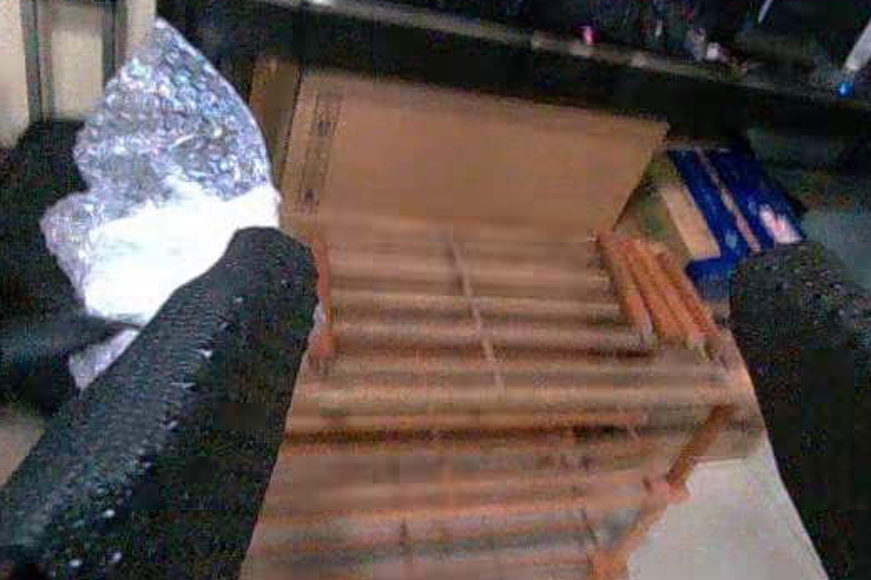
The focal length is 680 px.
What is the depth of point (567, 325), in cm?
73.3
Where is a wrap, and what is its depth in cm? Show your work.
Position in the image: (164, 191)
Edges: (48, 248), (243, 104)
Span in the image = sqrt((243 - 48)**2 + (248 - 104)**2) = 242 px
True span ~ 9.5 cm
Distance = focal length * true span / span in the image = 680 * 9.5 / 242 = 26.7 cm
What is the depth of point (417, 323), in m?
0.650
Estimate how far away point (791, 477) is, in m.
0.087
